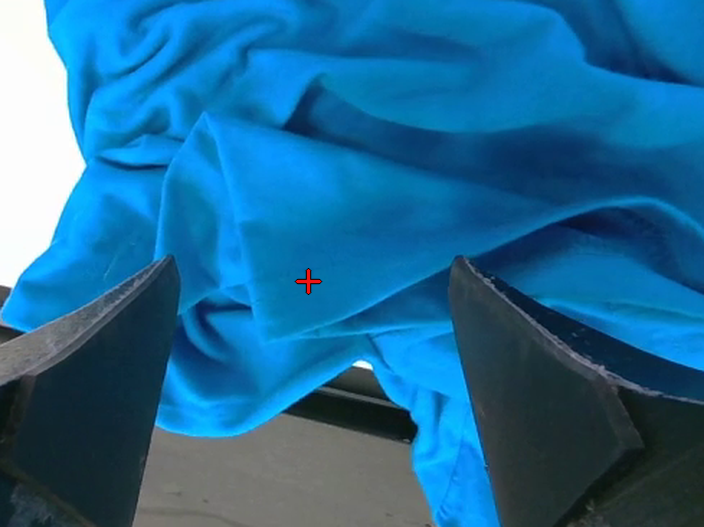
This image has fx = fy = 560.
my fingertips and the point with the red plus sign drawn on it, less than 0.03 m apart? yes
